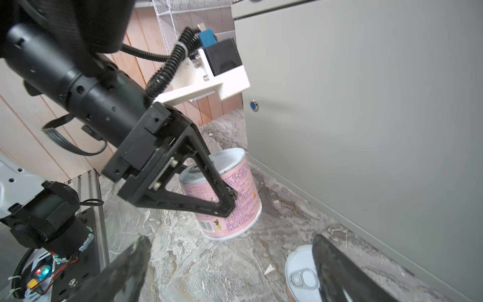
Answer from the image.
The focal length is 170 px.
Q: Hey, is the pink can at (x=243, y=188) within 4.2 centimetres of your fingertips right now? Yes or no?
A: no
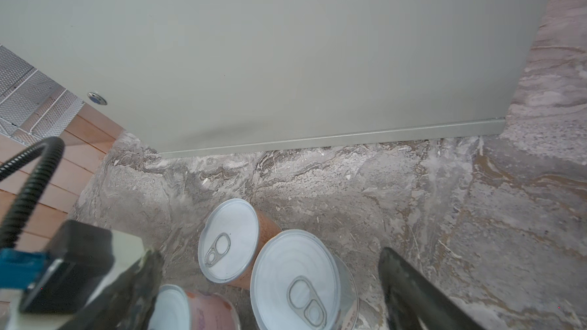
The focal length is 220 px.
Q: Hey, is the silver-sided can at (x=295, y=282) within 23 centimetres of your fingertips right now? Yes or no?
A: yes
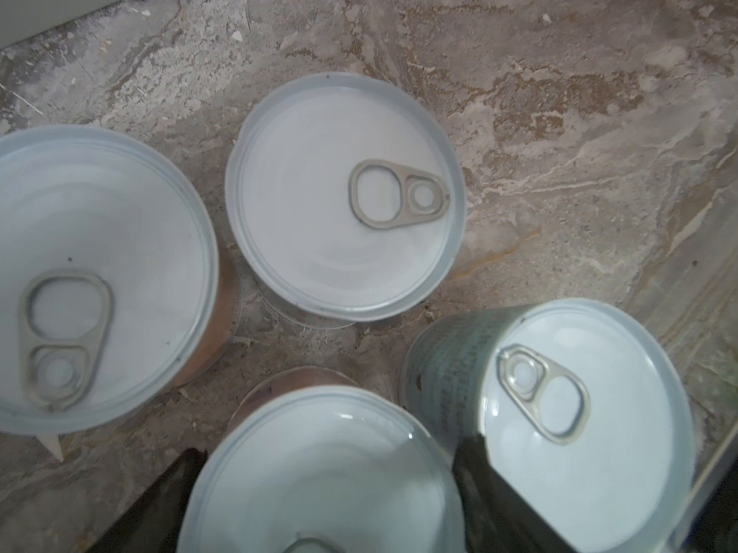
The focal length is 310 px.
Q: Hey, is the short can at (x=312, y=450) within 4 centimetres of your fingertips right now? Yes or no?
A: yes
